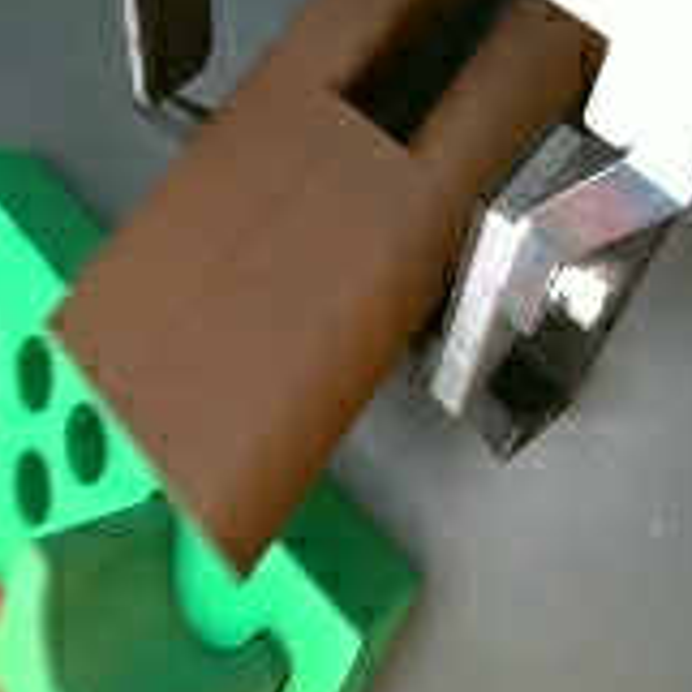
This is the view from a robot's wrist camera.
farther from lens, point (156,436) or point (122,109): Point (122,109)
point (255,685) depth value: 182 mm
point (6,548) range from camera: 243 mm
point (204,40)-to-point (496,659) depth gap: 55 mm
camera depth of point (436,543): 224 mm
